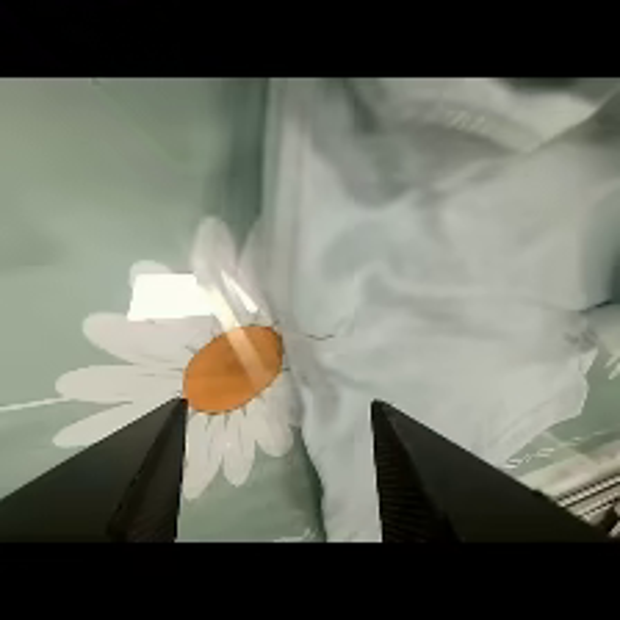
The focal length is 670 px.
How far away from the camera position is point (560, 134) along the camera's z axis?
260mm

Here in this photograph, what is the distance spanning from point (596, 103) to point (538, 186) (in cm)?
3.7

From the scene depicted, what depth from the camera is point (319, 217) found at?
21.5 centimetres

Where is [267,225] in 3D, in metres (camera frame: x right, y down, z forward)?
(-0.007, -0.029, 0.205)

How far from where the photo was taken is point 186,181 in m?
0.182

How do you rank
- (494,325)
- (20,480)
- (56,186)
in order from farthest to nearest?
1. (494,325)
2. (20,480)
3. (56,186)

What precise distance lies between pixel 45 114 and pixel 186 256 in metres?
0.057

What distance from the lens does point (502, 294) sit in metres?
0.303

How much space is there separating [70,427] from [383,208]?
12.5 cm

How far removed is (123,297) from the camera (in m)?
0.191

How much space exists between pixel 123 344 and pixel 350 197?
87 mm

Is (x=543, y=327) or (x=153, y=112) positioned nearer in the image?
(x=153, y=112)

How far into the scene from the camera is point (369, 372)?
278 mm

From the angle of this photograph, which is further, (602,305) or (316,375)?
(602,305)

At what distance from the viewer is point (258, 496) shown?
283 millimetres

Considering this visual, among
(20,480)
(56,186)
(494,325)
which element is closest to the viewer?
(56,186)

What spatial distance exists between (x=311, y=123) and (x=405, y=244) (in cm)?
7.1

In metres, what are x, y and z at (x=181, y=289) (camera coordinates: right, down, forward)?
(-0.032, -0.010, 0.200)

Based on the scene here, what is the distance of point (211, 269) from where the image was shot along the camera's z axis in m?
0.203

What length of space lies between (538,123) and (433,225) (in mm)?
55

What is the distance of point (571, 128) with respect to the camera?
0.859ft

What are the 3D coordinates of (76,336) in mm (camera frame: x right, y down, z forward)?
(-60, 4, 189)

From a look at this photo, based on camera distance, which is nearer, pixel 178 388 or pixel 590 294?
pixel 178 388
